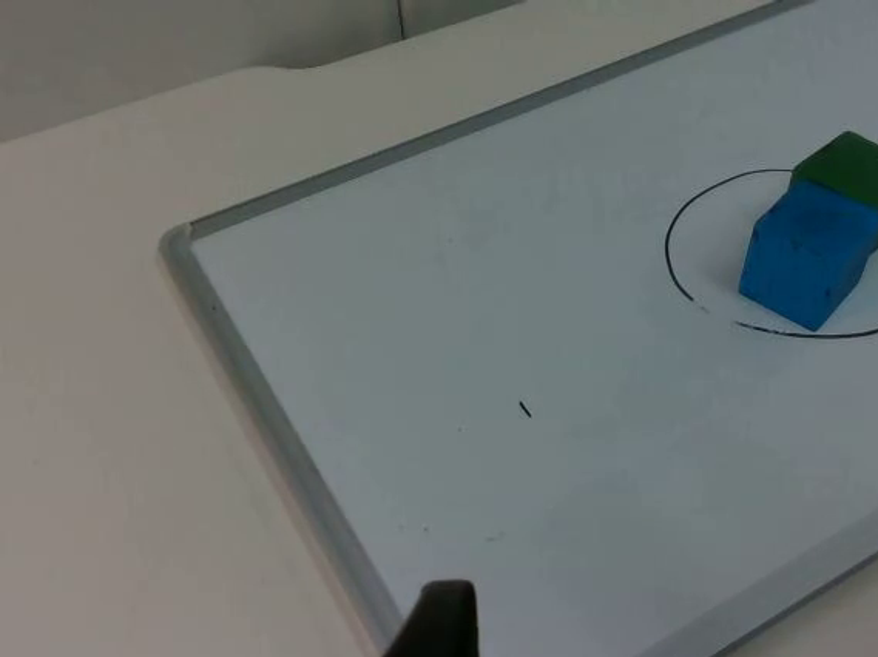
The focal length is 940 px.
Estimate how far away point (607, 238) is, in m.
0.563
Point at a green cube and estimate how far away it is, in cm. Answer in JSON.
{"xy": [852, 165], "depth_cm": 51.4}
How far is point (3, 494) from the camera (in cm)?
46.2
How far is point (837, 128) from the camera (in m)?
0.624
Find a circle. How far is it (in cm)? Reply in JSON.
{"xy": [707, 235], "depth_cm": 56.1}
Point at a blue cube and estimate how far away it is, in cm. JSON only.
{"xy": [810, 247], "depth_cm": 47.9}
